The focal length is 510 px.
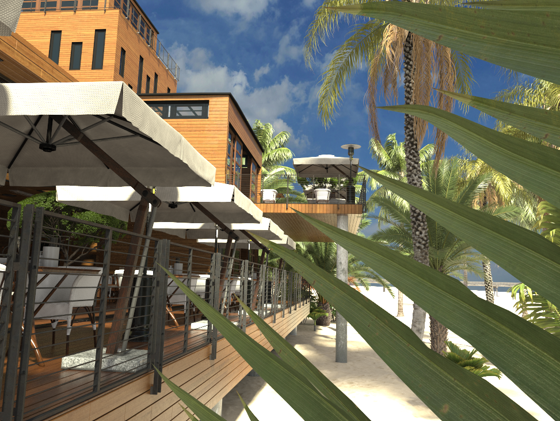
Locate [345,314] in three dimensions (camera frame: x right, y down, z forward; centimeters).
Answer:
(3, 4, 20)

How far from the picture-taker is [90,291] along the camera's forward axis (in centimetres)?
489

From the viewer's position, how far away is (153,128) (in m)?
3.63

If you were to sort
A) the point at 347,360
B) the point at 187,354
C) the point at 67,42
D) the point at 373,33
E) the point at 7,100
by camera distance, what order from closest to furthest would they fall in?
1. the point at 7,100
2. the point at 187,354
3. the point at 373,33
4. the point at 347,360
5. the point at 67,42

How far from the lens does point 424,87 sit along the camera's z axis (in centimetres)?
1273

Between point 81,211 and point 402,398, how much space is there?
8.38 metres

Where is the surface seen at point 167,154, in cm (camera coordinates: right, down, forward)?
(-117, -58, 527)

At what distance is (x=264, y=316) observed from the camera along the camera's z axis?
9804mm

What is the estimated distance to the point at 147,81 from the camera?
32.1 metres

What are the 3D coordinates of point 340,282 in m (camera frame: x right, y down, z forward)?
(0.02, 0.03, 0.20)

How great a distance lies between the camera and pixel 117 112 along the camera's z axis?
424 cm

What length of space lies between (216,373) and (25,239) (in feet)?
13.3

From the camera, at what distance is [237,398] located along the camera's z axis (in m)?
11.0

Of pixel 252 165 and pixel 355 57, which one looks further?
pixel 252 165

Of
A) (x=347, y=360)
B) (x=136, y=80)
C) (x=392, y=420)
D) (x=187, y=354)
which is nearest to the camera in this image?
(x=187, y=354)

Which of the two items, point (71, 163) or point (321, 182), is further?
point (321, 182)

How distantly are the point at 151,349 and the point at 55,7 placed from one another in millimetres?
31294

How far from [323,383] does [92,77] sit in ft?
97.4

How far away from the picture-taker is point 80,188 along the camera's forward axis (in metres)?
6.68

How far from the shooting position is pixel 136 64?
99.0ft

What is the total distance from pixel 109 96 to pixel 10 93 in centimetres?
65

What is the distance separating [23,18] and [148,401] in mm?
30351
